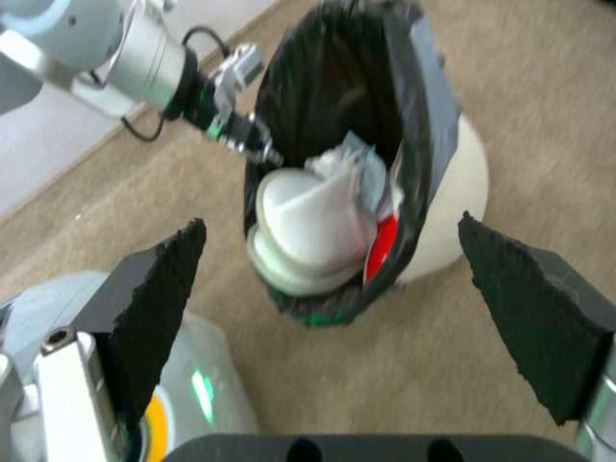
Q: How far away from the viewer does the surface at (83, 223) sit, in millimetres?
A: approx. 777 millimetres
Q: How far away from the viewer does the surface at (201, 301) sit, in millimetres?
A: approx. 615 millimetres
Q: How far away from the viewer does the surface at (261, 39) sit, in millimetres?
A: approx. 896 millimetres
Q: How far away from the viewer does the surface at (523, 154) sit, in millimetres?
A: approx. 566 millimetres
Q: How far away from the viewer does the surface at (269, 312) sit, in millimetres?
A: approx. 574 millimetres
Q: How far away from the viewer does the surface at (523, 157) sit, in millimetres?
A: approx. 565 millimetres
